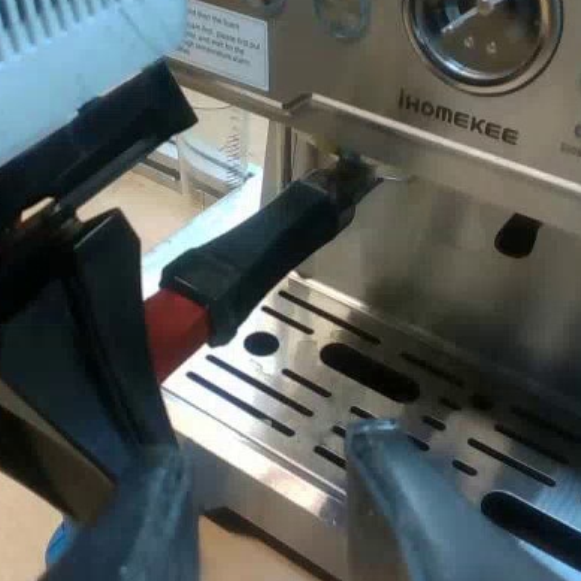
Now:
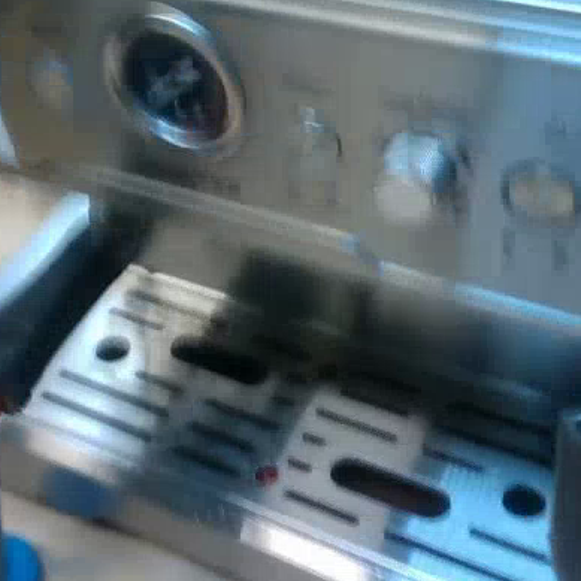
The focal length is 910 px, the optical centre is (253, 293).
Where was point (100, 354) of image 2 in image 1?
[248, 347]
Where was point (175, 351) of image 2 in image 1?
[323, 356]
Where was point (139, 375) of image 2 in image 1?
[285, 373]
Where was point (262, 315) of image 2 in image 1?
[412, 336]
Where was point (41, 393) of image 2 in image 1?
[186, 372]
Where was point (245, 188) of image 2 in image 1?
[522, 135]
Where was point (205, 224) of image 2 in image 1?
[453, 176]
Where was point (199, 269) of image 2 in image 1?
[360, 283]
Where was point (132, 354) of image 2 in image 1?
[279, 352]
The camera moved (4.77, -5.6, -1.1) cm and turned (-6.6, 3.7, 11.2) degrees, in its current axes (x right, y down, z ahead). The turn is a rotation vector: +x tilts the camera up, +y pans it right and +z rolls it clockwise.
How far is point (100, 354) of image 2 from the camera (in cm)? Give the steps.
Match in image 1: (248, 347)
Lens distortion: small
Corrected for the turn = (248, 347) rotated by (6.6, -3.7, -11.2) degrees = (190, 248)
Disparity in y = 248 - 354 = -106 px
Pixels from centre = 248 - 293 = -45 px
Depth = (focal length * move down - pixels from centre * move ahead) / disparity = (910 * (-5.6) - (-45) * (-1.1)) / (-106) = (-5096 - 49.5) / (-106) = -5145.5 / (-106) = 48.5 cm
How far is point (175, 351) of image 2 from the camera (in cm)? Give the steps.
Match in image 1: (323, 356)
Lens distortion: small
Corrected for the turn = (323, 356) rotated by (6.6, -3.7, -11.2) degrees = (265, 243)
Disparity in y = 243 - 351 = -108 px
Pixels from centre = 243 - 293 = -50 px
Depth = (focal length * move down - pixels from centre * move ahead) / disparity = (910 * (-5.6) - (-50) * (-1.1)) / (-108) = (-5096 - 55) / (-108) = -5151 / (-108) = 47.7 cm
